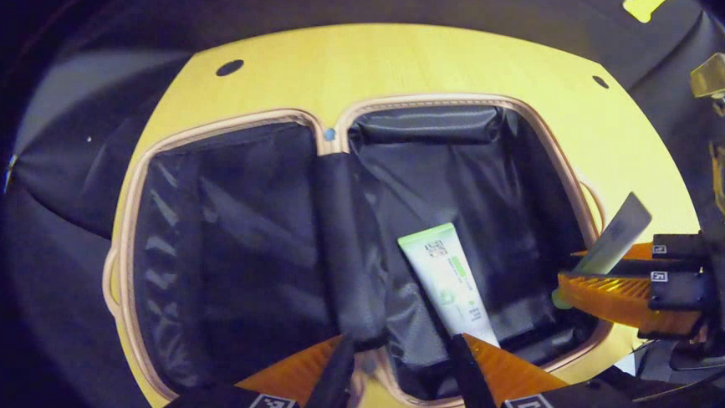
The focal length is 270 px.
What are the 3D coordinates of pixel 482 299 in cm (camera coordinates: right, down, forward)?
(11.4, 10.5, 22.4)

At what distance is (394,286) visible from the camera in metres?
0.235

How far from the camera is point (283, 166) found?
0.811 ft

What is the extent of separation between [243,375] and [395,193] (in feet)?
0.835

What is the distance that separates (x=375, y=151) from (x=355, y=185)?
0.066 metres

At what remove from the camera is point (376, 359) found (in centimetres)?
17.7

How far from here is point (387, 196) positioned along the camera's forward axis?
0.885 ft

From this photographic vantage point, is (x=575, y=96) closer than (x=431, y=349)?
No

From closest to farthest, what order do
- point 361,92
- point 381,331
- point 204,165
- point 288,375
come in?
point 288,375 → point 381,331 → point 204,165 → point 361,92

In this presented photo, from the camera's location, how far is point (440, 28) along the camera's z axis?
1.436 feet

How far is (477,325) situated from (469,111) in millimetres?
246

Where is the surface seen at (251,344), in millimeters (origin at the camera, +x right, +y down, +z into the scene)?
(-105, 137, 193)

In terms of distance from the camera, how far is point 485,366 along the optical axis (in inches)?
3.38

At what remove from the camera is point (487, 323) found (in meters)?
0.205

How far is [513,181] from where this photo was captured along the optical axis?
26.4 centimetres

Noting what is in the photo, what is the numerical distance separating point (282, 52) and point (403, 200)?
39.1 cm

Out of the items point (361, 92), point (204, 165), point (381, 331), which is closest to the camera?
point (381, 331)

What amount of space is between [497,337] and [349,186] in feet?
0.706

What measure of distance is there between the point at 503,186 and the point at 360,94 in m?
0.238

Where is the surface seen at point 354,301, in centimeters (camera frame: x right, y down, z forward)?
(-0.8, 8.0, 18.4)

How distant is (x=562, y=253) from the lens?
8.09 inches

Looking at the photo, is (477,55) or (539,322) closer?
(539,322)
